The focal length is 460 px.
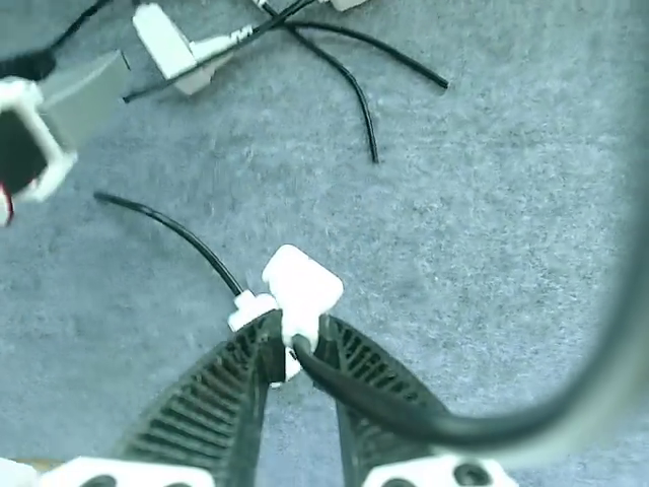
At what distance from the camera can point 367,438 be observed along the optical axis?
0.284 ft

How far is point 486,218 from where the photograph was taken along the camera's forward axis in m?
0.267

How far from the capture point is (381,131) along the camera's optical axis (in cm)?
27.6

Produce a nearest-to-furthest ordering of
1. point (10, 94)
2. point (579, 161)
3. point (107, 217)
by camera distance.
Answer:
point (10, 94)
point (579, 161)
point (107, 217)

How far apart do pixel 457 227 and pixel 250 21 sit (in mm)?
182

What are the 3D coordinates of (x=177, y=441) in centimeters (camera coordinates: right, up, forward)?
(-2.9, -3.6, 8.3)

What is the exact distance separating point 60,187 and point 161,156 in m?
0.070

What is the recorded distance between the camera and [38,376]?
292 millimetres

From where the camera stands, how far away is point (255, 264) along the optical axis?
281 mm

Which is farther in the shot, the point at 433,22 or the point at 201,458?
the point at 433,22

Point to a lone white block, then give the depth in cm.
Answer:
(301,283), 13.6 cm

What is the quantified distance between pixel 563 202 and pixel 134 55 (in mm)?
280

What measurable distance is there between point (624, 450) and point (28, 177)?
321 mm

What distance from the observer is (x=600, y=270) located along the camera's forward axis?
260mm

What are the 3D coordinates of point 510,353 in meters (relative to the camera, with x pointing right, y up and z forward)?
(0.100, -0.063, 0.263)

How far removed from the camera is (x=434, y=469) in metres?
0.078

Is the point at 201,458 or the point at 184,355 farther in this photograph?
the point at 184,355

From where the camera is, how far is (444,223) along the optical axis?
0.269 metres
